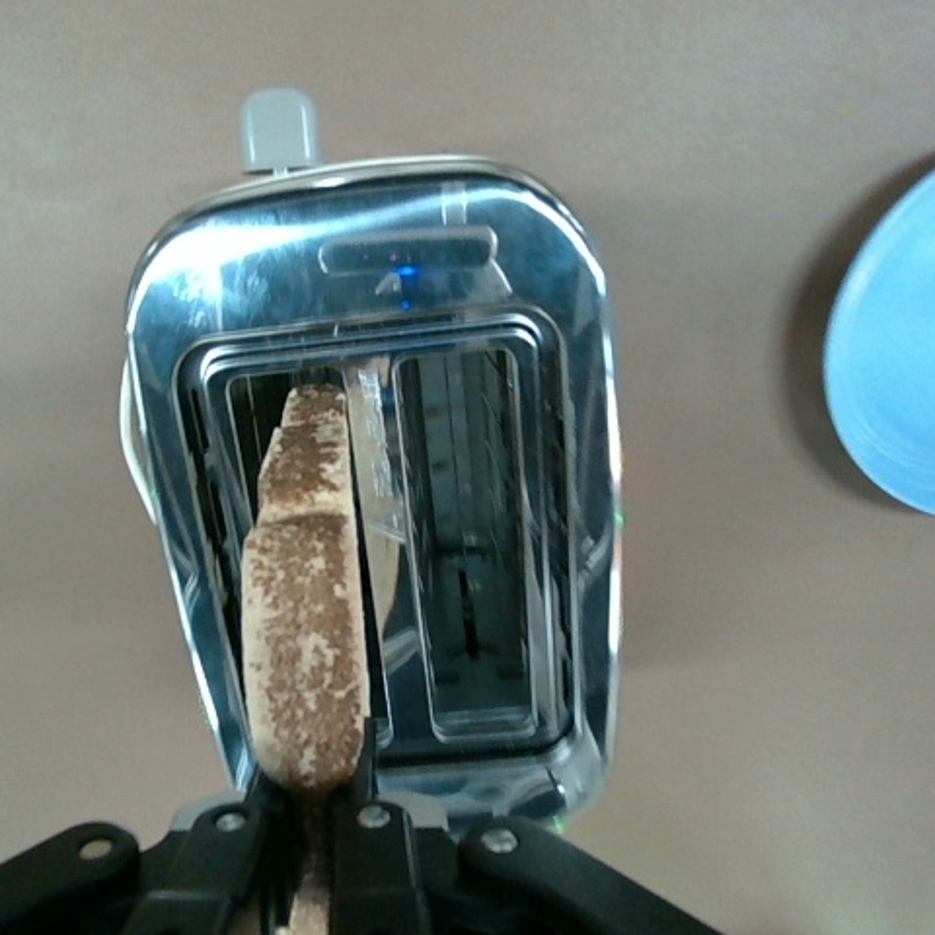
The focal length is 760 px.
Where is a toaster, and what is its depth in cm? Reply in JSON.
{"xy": [374, 507], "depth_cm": 24.2}
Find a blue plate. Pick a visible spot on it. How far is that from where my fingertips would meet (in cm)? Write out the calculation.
Where the fingertips would meet: pixel (323, 761), depth ≈ 16.4 cm
Blue plate: pixel (920, 359), depth ≈ 39.0 cm
Forward = object depth − fingertip depth = 39.0 − 16.4 = 22.6 cm
Right of the fingertips ≈ 29.7 cm
Down from the fingertips ≈ -12.3 cm
Distance = √(forward² + right² + down²) = √(22.6² + 29.7² + (-12.3)²) = 39.3 cm
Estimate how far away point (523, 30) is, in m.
0.359
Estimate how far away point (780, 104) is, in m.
0.363
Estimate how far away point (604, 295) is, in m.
0.222
